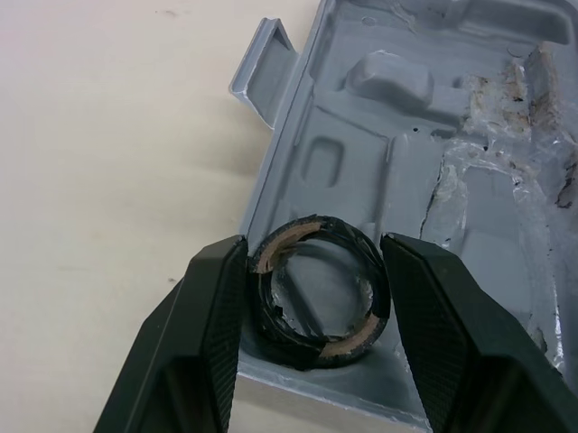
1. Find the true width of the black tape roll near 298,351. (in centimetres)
Around 4.0 cm across.
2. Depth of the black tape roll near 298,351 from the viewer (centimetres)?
About 9.4 cm from the camera.
